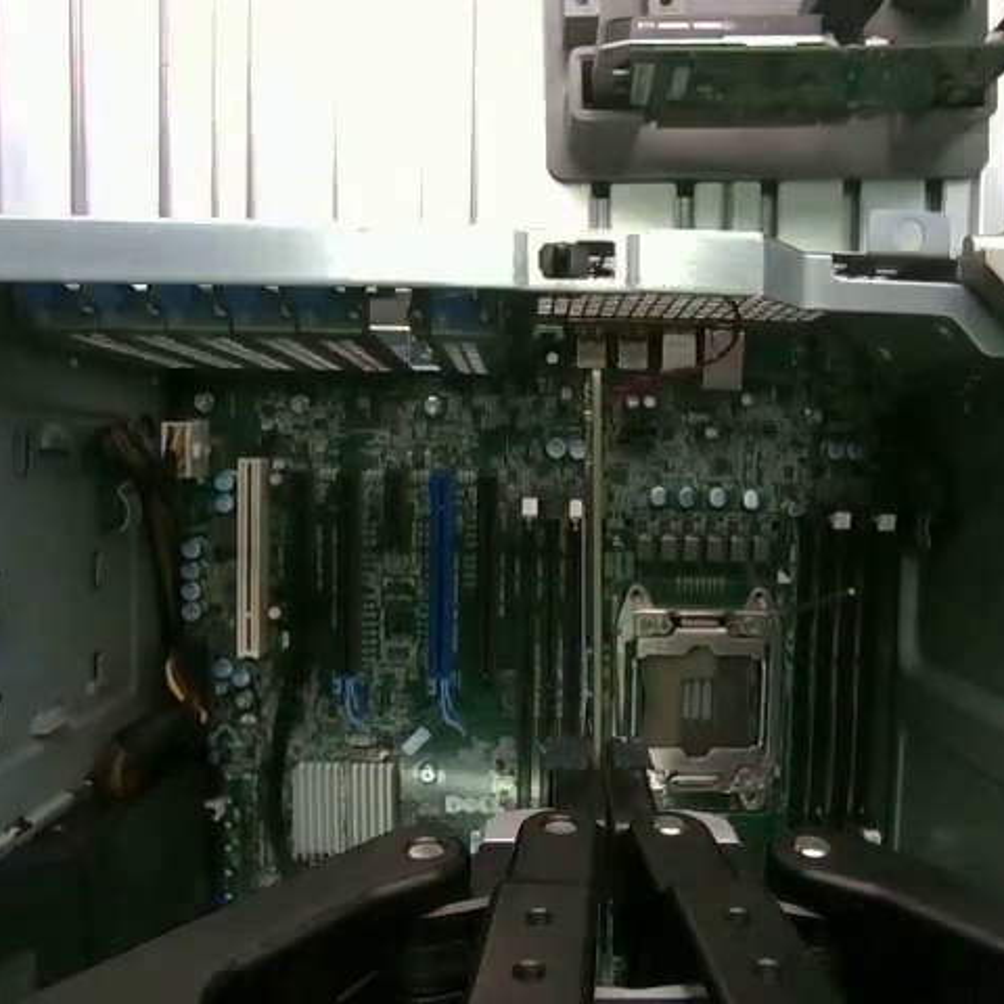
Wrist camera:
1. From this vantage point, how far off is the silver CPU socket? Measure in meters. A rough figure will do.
0.37 m
